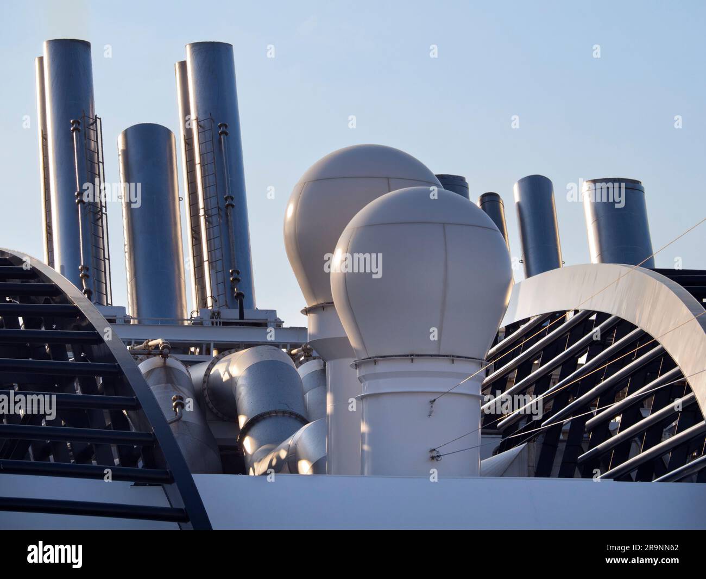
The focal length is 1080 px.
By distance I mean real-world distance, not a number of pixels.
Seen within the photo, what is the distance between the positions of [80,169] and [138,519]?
34267 mm

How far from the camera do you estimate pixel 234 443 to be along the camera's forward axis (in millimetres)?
30750

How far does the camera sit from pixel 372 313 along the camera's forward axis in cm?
1833

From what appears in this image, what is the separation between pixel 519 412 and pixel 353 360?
881 cm

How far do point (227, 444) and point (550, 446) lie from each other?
10.00 m

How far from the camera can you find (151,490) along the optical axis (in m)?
14.3

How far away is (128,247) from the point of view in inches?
1738

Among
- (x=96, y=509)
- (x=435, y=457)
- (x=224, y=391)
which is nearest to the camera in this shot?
(x=96, y=509)

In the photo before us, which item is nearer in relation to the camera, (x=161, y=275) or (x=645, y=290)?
(x=645, y=290)

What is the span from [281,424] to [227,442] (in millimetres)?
3861

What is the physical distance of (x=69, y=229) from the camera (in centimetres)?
4559

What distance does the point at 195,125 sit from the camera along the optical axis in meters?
46.3

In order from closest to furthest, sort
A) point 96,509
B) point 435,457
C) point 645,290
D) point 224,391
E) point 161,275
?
1. point 96,509
2. point 435,457
3. point 645,290
4. point 224,391
5. point 161,275

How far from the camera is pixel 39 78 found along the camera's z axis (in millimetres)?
52688

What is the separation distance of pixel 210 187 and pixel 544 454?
24.2 m

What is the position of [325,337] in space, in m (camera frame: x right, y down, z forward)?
(-0.55, 0.96, 21.59)

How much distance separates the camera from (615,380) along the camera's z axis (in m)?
23.7

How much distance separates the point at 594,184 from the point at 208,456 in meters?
22.8

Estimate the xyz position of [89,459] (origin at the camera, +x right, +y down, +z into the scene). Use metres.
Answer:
(-4.65, 3.00, 19.03)

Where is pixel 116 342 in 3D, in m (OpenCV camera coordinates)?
(-3.83, 0.86, 17.50)

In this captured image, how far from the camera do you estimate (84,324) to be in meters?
18.7

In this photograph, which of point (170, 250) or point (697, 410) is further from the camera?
point (170, 250)

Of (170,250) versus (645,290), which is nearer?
(645,290)
